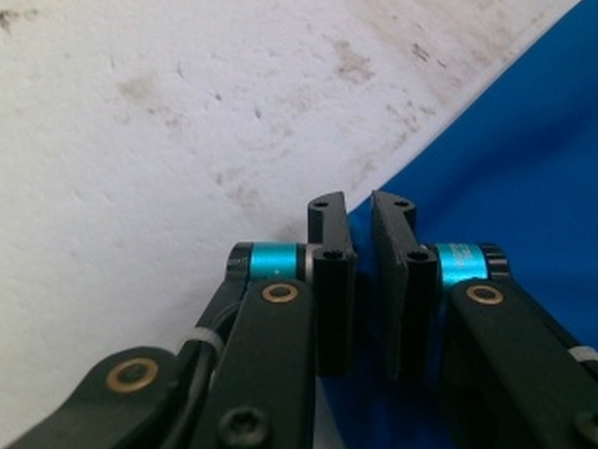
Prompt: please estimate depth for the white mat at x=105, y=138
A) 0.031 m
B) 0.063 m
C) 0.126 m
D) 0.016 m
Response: C

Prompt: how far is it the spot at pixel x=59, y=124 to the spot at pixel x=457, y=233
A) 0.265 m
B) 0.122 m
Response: B

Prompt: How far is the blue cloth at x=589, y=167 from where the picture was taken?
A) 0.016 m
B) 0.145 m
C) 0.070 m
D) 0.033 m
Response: B

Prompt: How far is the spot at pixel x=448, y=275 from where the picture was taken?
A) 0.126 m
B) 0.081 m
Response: B

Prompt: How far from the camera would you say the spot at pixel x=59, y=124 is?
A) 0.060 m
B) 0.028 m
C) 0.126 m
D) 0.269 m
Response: C

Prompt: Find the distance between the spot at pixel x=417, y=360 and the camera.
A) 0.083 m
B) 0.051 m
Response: A

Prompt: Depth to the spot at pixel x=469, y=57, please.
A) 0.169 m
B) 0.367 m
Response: A

